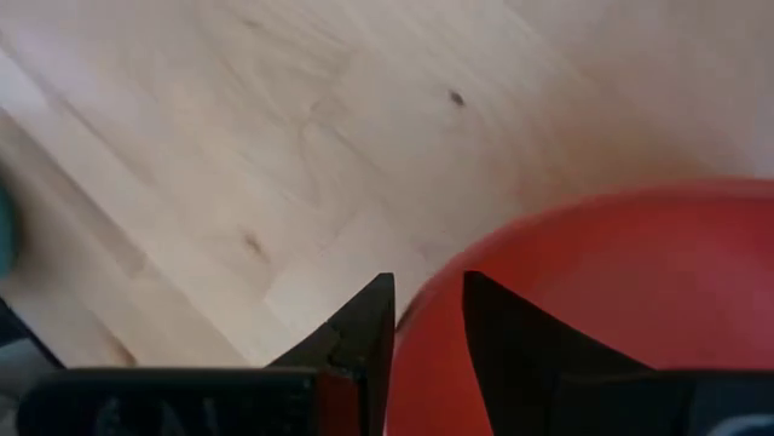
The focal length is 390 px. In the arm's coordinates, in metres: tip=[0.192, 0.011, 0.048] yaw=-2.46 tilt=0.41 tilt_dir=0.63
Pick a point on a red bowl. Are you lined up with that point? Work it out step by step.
Red bowl: at (643, 264)
Going straight down, the gripper lands at: (474, 219)
Gap right in the image ≈ 0.062 m
Gap up in the image ≈ -0.006 m
Image right, in the arm's axes = (cos(yaw), sin(yaw)) = (cos(-2.46), sin(-2.46)) = (-0.777, -0.630)
Image up, in the arm's axes = (-sin(yaw), cos(yaw)) = (0.630, -0.777)
Move = gap right × image right + gap up × image up = 0.062 × (-0.777, -0.630) + (-0.006) × (0.630, -0.777) = (-0.052, -0.034) m
Target = tip + move = (0.192, 0.011) + (-0.052, -0.034) = (0.140, -0.023) m
Distance to move = √((-0.052)² + (-0.034)²) = 0.062 m
Lined up (within 0.02 m)? 0.062 ≥ 0.02, so no
